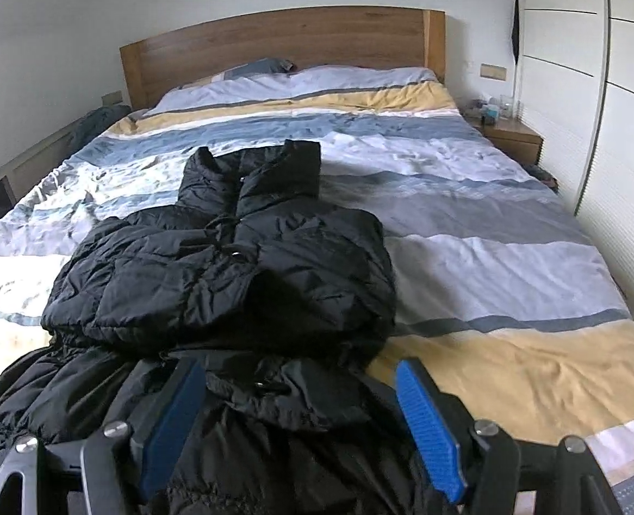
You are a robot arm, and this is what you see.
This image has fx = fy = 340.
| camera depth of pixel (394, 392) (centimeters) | 29.0 |
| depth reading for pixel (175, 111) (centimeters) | 144.5 |
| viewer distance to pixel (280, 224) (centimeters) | 50.2 |
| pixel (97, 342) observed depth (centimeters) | 33.1 |
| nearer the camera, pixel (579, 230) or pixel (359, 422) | pixel (359, 422) |
